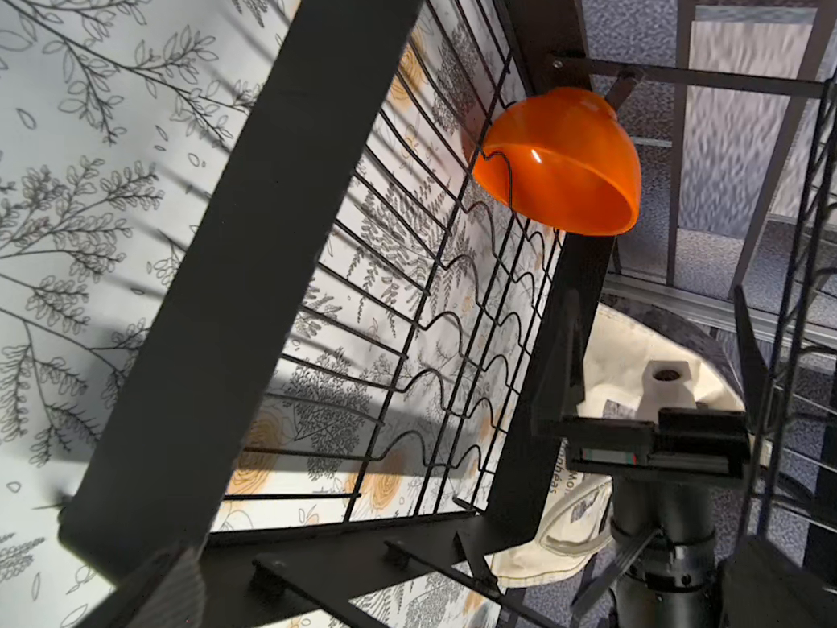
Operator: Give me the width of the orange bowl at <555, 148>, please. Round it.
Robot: Close to 0.09 meters.
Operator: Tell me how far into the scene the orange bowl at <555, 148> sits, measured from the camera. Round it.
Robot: Maybe 0.30 meters.
